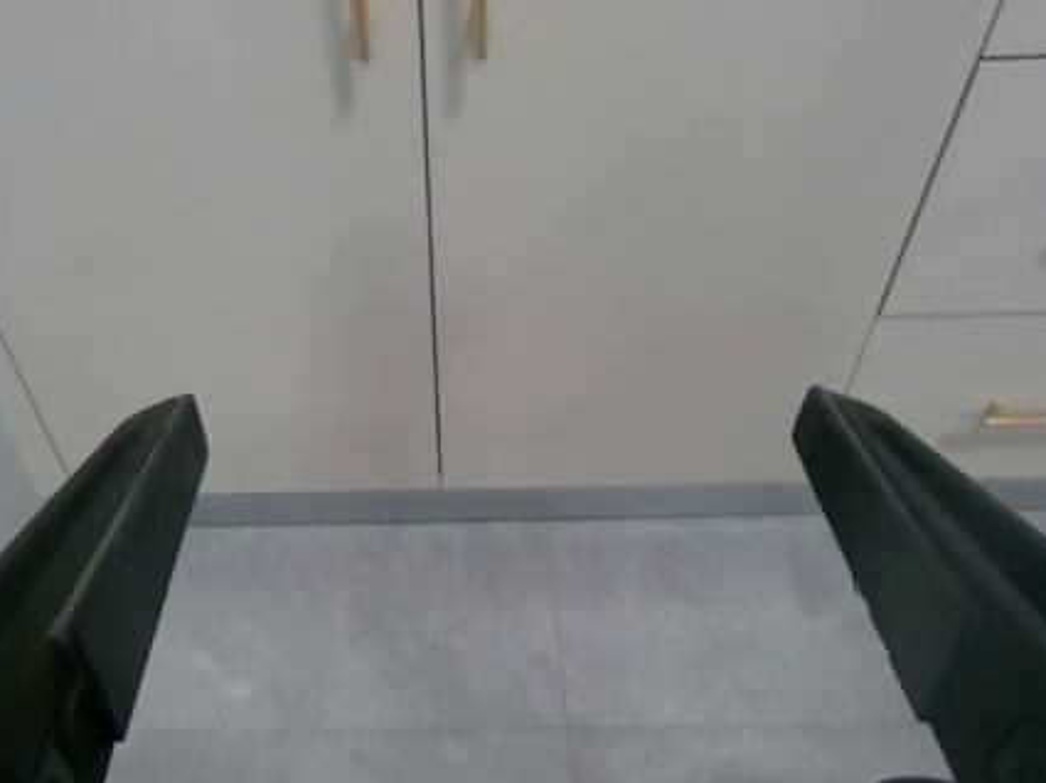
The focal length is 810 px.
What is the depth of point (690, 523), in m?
1.030
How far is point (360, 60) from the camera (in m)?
0.586
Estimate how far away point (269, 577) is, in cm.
99.3
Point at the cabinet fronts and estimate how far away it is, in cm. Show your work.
Pixel: (643, 222)
Endpoints: (436, 242), (902, 242)
Size in the image = 902 - 436 = 466 px
Real size ≈ 41.6 cm
Depth = focal length · real size / size in the image = 810 · 41.6 / 466 = 72.3 cm
